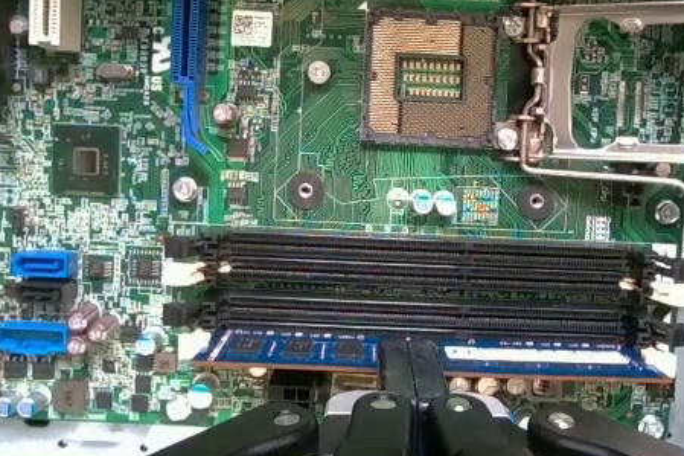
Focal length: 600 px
(1) To stop the ram from being pushed sideways into the empty processor socket, which side of the ram should a stopper go on, right or left, as the camera sees it?
Solution: right
(2) If I crop a thin strip at a time from the left side, which of the ram or the empty processor socket stays in the picture longer?
Solution: the empty processor socket
(3) If y coordinates were measured upward from the bottom edge of the photo, which of the empty processor socket or the ram would have the smaller y?
Solution: the ram
